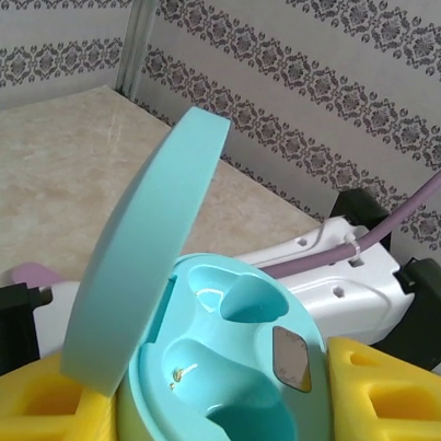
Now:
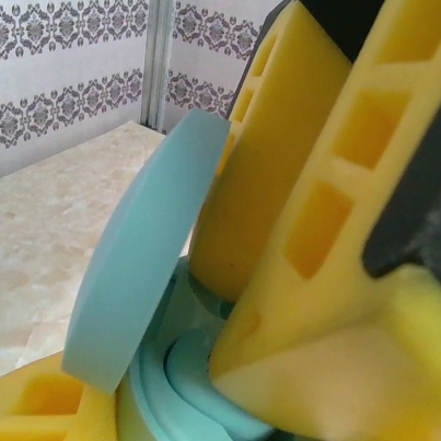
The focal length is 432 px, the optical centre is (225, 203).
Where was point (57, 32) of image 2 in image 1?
out of view
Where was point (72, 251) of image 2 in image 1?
[26, 192]
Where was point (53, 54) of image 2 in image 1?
[37, 12]
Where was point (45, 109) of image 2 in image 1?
[23, 62]
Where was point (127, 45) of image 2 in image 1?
[111, 14]
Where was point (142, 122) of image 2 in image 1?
[117, 88]
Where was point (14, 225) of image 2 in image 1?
out of view
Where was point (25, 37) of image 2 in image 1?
out of view
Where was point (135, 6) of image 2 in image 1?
out of view
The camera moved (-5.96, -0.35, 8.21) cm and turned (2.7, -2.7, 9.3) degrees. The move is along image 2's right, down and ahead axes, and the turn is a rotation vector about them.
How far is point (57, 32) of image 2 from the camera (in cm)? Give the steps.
Match in image 1: out of view, so can't triangulate
Depth: about 65.9 cm
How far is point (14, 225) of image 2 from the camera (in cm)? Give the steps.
Match in image 1: out of view, so can't triangulate
Depth: about 56.4 cm
